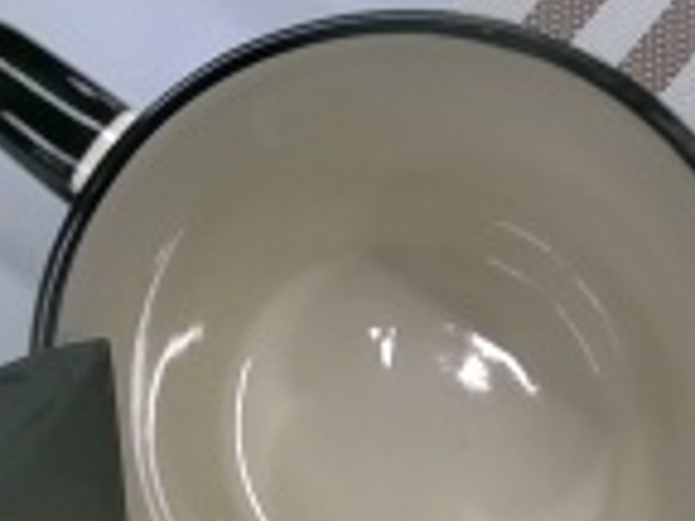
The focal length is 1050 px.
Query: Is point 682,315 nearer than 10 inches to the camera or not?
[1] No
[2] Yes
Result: [2] Yes
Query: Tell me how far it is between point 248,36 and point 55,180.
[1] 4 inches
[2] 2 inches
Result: [1] 4 inches
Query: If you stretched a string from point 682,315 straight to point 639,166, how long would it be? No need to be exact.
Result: 1 inch
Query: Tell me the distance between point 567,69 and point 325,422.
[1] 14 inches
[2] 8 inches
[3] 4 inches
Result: [3] 4 inches
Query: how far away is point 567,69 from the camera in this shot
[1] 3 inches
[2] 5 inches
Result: [2] 5 inches
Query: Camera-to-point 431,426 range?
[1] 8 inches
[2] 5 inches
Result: [1] 8 inches
